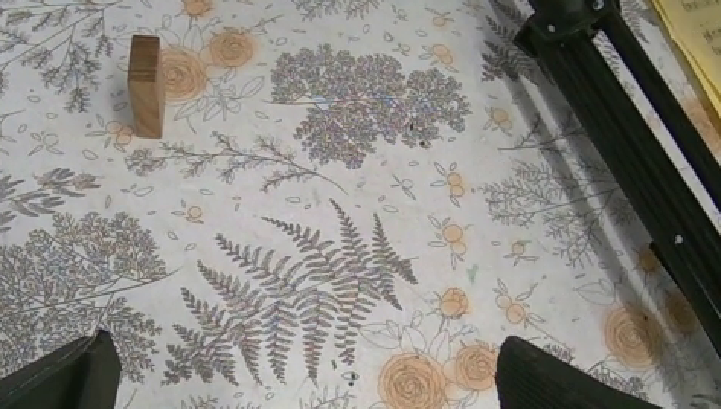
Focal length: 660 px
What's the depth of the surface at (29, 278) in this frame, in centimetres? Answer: As far as I can tell, the surface at (29, 278) is 34.0 cm from the camera.
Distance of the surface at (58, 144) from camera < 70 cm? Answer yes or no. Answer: yes
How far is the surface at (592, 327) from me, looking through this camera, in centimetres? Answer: From where the picture was taken, the surface at (592, 327) is about 40.6 cm away.
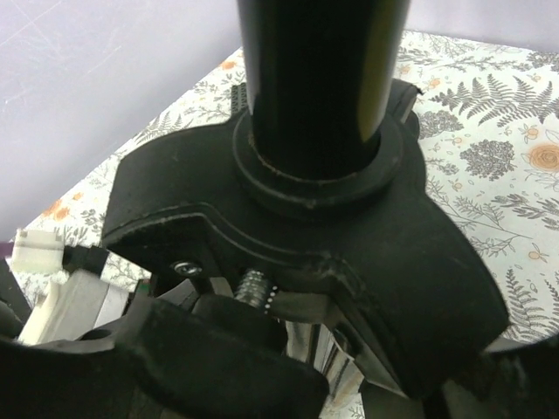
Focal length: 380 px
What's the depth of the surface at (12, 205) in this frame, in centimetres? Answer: As far as I can tell, the surface at (12, 205) is 65.4 cm from the camera.
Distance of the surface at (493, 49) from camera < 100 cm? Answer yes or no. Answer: yes
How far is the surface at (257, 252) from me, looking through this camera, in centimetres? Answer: From where the picture was taken, the surface at (257, 252) is about 7.3 cm away.
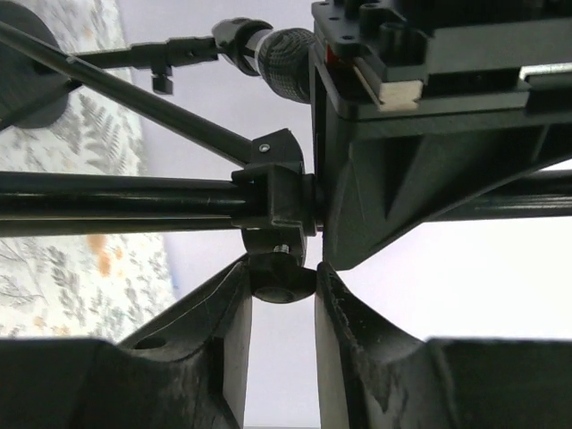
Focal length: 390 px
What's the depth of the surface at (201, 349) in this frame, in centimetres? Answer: As far as I can tell, the surface at (201, 349) is 6.5 cm from the camera.
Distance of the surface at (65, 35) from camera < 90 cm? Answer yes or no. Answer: yes
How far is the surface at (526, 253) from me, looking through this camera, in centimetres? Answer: From where the picture was taken, the surface at (526, 253) is about 63.6 cm away.
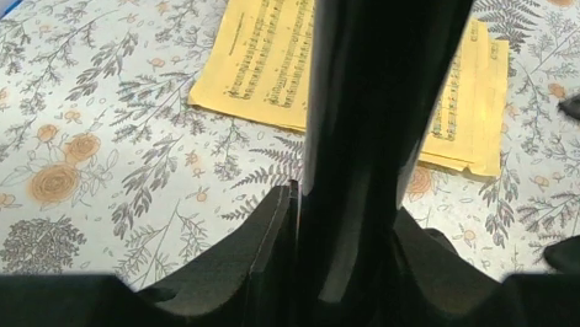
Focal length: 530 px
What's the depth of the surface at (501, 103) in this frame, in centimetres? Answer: As far as I can tell, the surface at (501, 103) is 53.8 cm from the camera.
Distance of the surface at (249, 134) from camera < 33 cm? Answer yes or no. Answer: no
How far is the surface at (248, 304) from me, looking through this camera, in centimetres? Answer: From where the picture was taken, the surface at (248, 304) is about 7.5 cm away.
